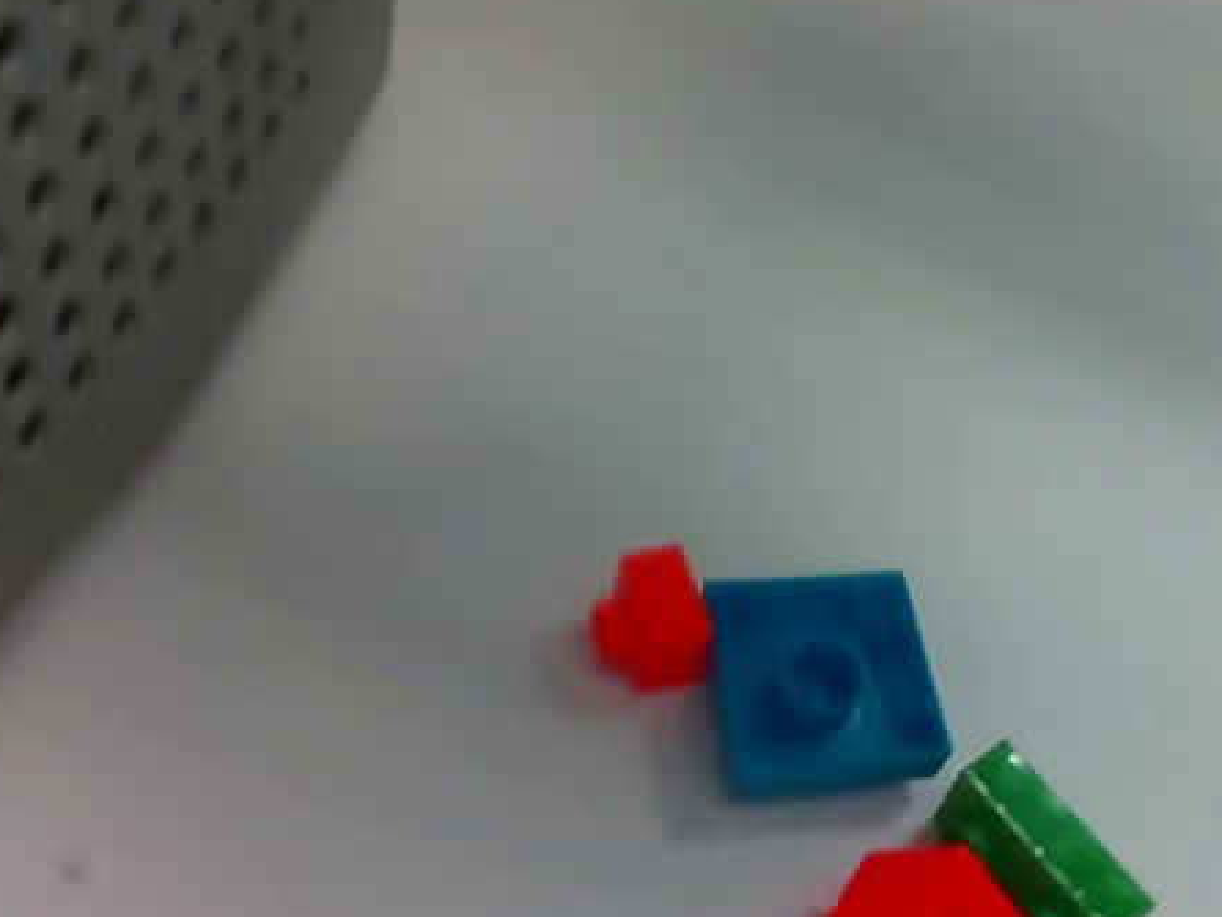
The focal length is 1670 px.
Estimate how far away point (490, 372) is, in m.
0.27
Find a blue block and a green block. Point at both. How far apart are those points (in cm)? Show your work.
Blue block: at (822, 687), depth ≈ 24.5 cm
Green block: at (1031, 838), depth ≈ 23.2 cm
Offset across the image ≈ 3.5 cm
Depth offset = 24.5 − 23.2 = 1.3 cm
Total distance = √(offset across the image² + depth offset²) = √(3.5² + 1.3²) = 3.7 cm
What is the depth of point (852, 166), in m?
0.32
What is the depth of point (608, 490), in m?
0.27
